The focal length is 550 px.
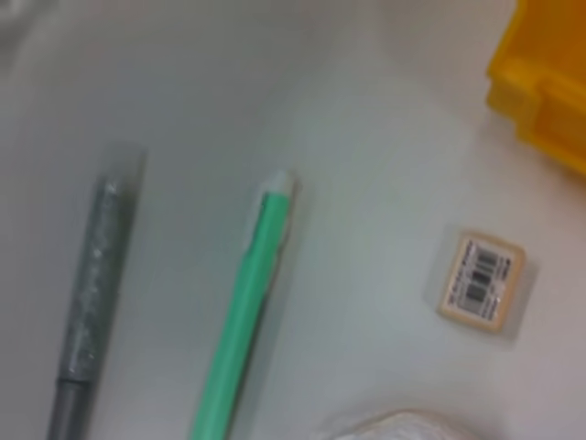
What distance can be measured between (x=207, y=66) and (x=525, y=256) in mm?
150

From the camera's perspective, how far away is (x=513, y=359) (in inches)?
7.85

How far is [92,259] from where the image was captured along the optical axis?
224 millimetres

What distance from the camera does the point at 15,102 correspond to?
252 millimetres

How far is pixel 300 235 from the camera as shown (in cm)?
22.0

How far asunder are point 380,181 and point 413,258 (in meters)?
0.03

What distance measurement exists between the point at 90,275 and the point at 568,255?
0.18 m

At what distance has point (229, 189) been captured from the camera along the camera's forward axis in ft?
0.75

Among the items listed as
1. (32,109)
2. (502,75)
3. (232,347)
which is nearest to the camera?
(502,75)

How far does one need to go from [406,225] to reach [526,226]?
0.04 m

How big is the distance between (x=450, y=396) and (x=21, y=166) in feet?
0.66

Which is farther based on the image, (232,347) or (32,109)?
(32,109)

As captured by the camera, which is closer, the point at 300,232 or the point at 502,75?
the point at 502,75

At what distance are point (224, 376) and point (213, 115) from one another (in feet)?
0.35

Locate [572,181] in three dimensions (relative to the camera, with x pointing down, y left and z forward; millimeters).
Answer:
(-15, -101, 207)

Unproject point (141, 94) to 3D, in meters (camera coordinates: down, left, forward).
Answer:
(-0.055, 0.069, 0.242)

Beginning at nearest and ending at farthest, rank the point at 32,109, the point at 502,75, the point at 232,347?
the point at 502,75
the point at 232,347
the point at 32,109

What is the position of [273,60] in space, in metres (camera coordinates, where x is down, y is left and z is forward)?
(-0.068, 0.011, 0.235)

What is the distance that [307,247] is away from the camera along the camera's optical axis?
0.719 ft

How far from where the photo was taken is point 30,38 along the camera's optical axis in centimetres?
25.6

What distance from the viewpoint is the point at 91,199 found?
23.8cm

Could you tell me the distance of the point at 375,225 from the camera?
21.6 cm
